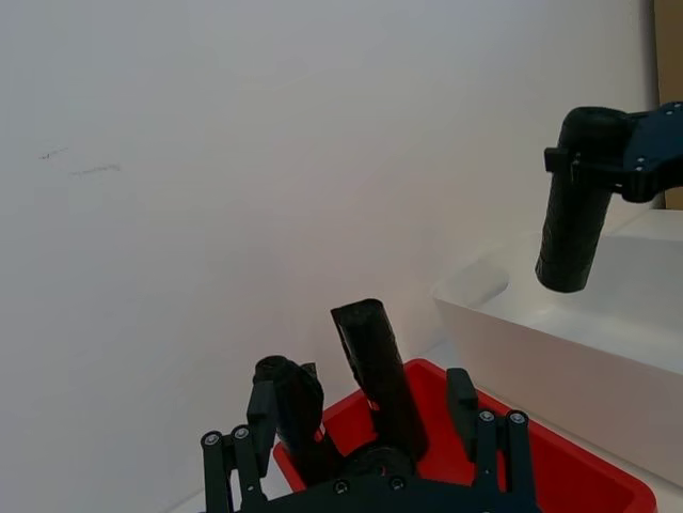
the spot at pixel (131, 296) → the spot at pixel (419, 247) length (inches): 13.7
viewer distance to the spot at pixel (172, 347) (inches): 16.9
depth to the spot at pixel (106, 40) (inches): 14.8
the spot at pixel (592, 343) distance from viewpoint (inches): 19.3
